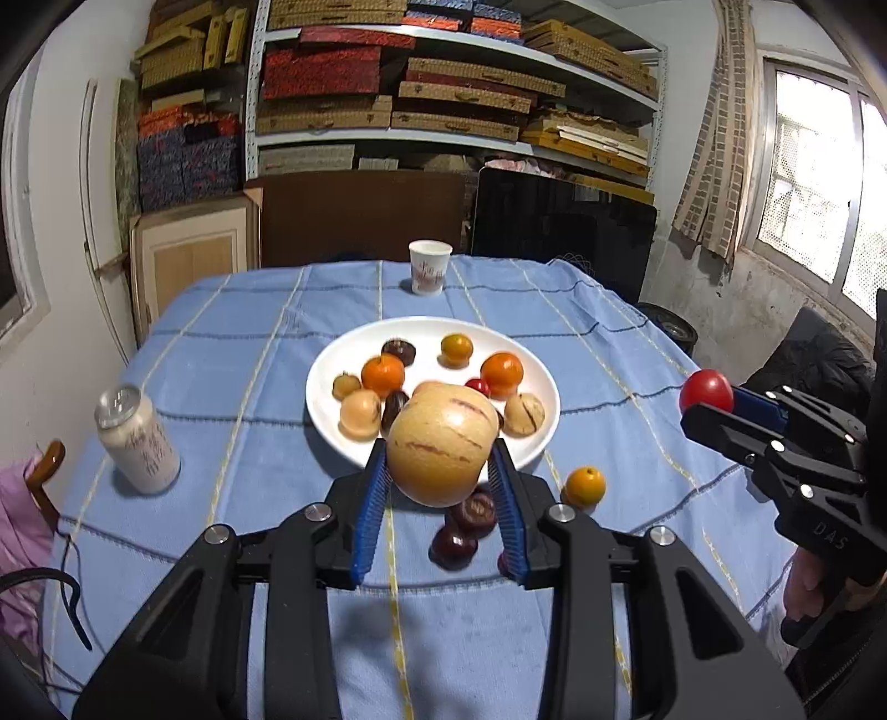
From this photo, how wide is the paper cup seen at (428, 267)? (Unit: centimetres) 6.1 centimetres
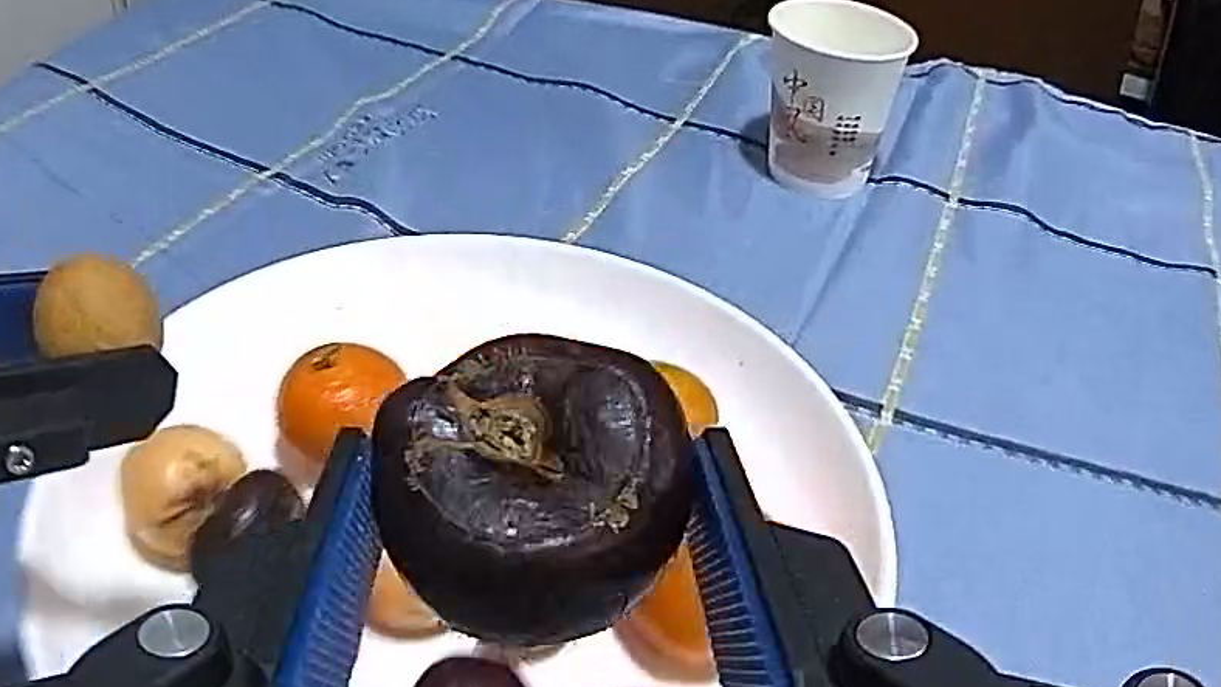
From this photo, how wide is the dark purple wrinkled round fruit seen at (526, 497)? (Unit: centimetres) 3.8 centimetres
